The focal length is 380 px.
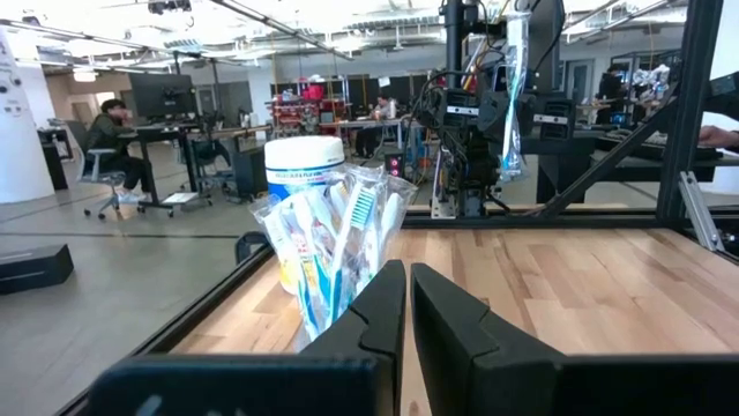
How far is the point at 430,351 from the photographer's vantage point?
0.083 metres

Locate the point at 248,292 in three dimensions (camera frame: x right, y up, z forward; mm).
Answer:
(-177, -116, 535)

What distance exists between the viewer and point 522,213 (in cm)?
80.7

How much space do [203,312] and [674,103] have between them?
83.7cm

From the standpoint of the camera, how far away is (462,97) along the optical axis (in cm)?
57.3

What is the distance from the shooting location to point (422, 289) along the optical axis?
88 mm

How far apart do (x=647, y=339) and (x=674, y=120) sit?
46.4 cm

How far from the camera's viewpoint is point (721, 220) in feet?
2.290

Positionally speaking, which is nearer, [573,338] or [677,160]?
[573,338]

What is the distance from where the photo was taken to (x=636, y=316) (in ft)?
1.460

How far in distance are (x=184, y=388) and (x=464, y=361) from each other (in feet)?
0.143

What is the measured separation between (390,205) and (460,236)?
44.0 cm

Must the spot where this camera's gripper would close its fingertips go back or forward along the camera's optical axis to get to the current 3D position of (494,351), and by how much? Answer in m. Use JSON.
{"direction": "back", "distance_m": 0.051}

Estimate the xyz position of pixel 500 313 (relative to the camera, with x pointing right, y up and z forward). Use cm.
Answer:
(15.9, -12.7, 46.5)

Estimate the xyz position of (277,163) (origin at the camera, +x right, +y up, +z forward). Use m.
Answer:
(-0.125, 0.064, 0.493)

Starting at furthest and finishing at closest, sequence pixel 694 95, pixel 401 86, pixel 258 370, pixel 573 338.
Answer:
1. pixel 401 86
2. pixel 694 95
3. pixel 573 338
4. pixel 258 370

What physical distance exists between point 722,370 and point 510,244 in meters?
0.671

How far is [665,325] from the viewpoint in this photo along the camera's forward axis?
42.5cm

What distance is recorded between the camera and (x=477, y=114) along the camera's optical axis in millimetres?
566

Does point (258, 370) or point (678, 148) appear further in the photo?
point (678, 148)

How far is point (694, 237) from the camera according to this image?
66.6cm

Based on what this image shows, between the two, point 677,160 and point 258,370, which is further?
point 677,160

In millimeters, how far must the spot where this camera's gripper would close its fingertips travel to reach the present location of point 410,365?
304

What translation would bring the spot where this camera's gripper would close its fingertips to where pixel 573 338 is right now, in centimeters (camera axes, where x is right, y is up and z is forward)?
(21.2, -12.0, 30.1)

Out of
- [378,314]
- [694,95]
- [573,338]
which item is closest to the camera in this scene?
[378,314]

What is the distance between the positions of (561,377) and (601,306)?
1.700 feet

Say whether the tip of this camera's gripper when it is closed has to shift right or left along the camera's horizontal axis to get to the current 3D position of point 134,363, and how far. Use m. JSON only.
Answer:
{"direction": "left", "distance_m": 0.033}
